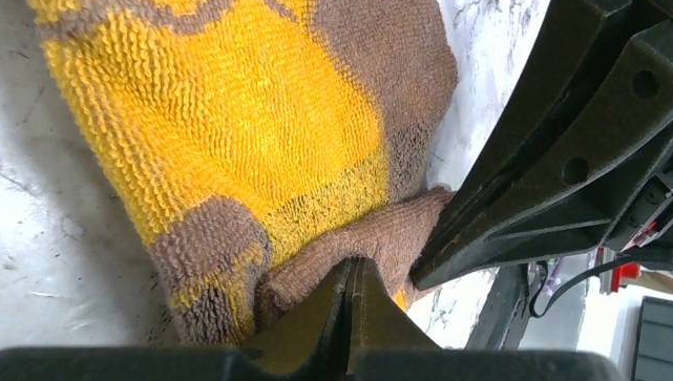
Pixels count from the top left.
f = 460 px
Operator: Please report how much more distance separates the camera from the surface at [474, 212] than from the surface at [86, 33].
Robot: 9.2cm
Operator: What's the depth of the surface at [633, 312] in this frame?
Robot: 207.2cm
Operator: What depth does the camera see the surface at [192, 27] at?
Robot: 9.0cm
